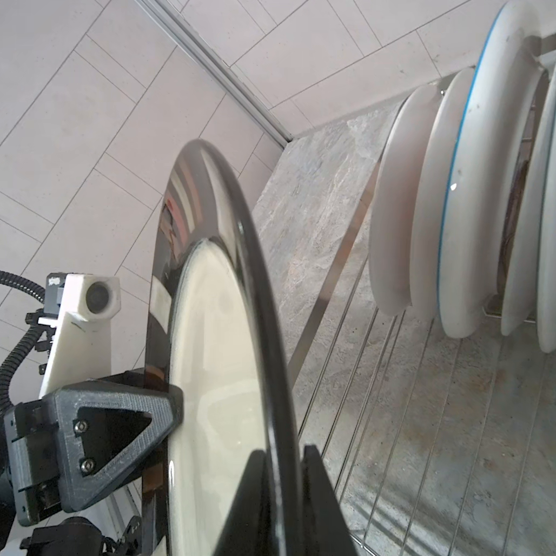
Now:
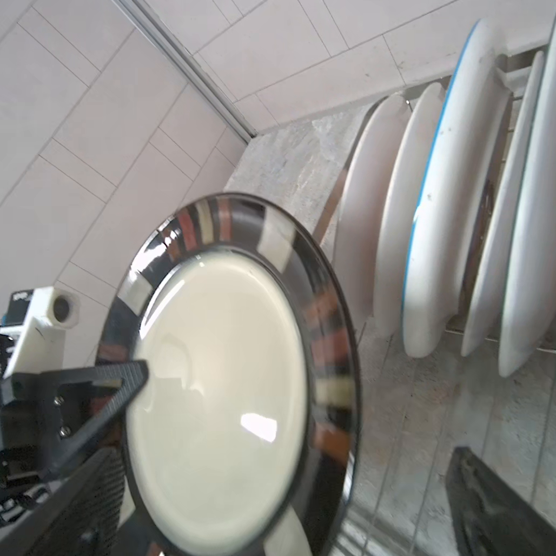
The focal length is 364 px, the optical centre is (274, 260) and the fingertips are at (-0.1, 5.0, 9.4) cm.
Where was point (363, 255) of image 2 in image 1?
[398, 239]
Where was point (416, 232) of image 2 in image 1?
[447, 212]
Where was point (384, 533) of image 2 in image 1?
[428, 516]
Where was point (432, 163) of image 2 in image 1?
[460, 143]
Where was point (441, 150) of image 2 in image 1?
[468, 128]
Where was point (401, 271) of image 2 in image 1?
[435, 253]
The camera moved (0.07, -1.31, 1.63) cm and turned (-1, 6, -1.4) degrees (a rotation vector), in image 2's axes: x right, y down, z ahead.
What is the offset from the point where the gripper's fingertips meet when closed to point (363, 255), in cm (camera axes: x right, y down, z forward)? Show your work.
Same point in image 1: (398, 239)
Lens distortion: small
Without the rotation = (398, 239) rotated by (1, -6, 1.4) degrees = (357, 236)
Disparity in y = 236 - 255 = -19 px
Pixels from centre = 236 - 260 = -24 px
Depth = (focal length * move down - pixels from centre * move ahead) / disparity = (364 * (-1.31) - (-24) * 1.63) / (-19) = (-476.84 - (-39.12)) / (-19) = -437.72 / (-19) = 23.0 cm
Right of the camera = (x - centre x) * depth / focal length = (363 - 274) * 23.0 / 364 = 5.6 cm
Down from the camera = (y - centre y) * depth / focal length = (255 - 260) * 23.0 / 364 = -0.3 cm
Offset = (right, down, depth) - fingertips = (5.6, -0.3, 23.0) - (-0.1, 5.0, 9.4) = (5.7, -5.3, 13.6) cm
Between the fingers? no
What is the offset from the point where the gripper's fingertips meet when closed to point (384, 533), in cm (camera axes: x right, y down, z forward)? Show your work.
Same point in image 1: (428, 516)
Lens distortion: small
Without the rotation = (428, 516) rotated by (1, -6, 1.4) degrees = (377, 501)
Disparity in y = 501 - 533 = -32 px
Pixels from centre = 501 - 260 = 241 px
Depth = (focal length * move down - pixels from centre * move ahead) / disparity = (364 * (-1.31) - 241 * 1.63) / (-32) = (-476.84 - 392.83) / (-32) = -869.67 / (-32) = 27.2 cm
Right of the camera ≈ 8.3 cm
Down from the camera ≈ 19.0 cm
Offset = (right, down, depth) - fingertips = (8.3, 19.0, 27.2) - (-0.1, 5.0, 9.4) = (8.4, 14.0, 17.8) cm
Between the fingers? no
